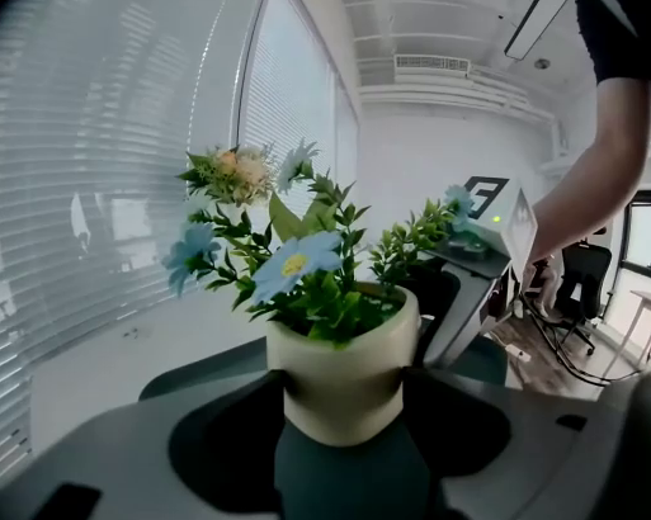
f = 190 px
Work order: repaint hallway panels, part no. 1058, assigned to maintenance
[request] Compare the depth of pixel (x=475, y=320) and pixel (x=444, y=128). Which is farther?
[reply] pixel (x=444, y=128)
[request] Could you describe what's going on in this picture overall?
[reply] A cream pot of blue and peach flowers with green leaves sits between the dark jaws of a gripper, next to a wall of windows with blinds. On the right, a person's arm reaches toward a white box marked with a black letter F. Behind them is a bright white room with a dark office chair and cables on the floor.
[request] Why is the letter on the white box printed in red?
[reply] The letter on the white box is actually black, not red.
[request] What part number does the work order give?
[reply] Part no. 1058
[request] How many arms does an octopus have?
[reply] An octopus has eight arms.
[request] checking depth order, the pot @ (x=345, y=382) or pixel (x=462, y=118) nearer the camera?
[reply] pot @ (x=345, y=382)
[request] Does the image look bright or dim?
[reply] It looks bright, with plenty of light in a mostly white room.
